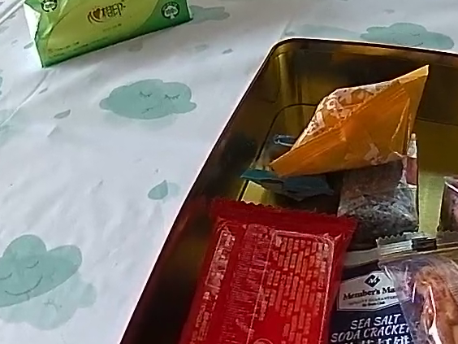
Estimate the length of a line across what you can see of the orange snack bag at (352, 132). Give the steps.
Actual size ≈ 3.6 cm
Opposite edges: (341, 89), (362, 167)
Size in the image = √((362 - 341)² + (167 - 89)²) = 81 px
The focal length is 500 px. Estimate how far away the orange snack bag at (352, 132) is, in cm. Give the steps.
Depth = focal length × actual size / size in the image = 500 × 3.6 / 81 = 22.2 cm
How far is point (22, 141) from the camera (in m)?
0.316
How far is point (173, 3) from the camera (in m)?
0.375
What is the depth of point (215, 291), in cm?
18.3
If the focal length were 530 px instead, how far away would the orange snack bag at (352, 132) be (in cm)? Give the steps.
Depth = focal length × actual size / size in the image = 530 × 3.6 / 81 = 23.6 cm
